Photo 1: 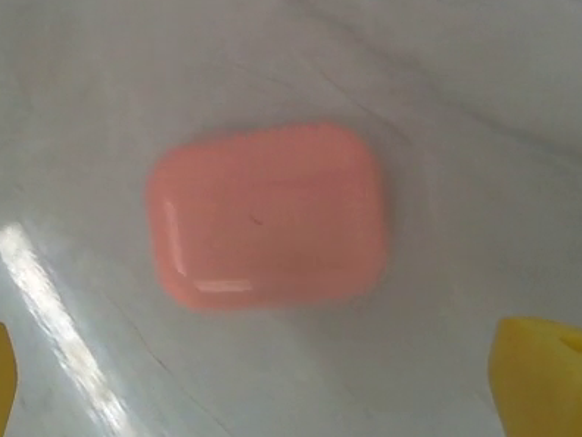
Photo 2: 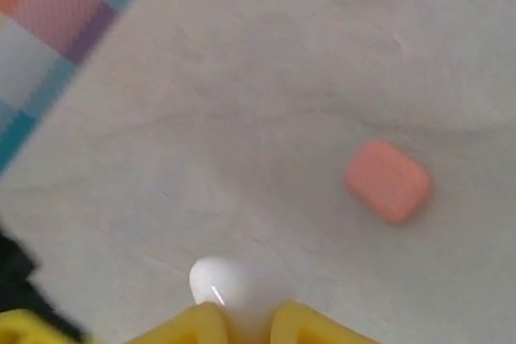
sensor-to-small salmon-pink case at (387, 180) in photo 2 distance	42.5 centimetres
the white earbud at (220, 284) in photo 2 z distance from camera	9.4 centimetres
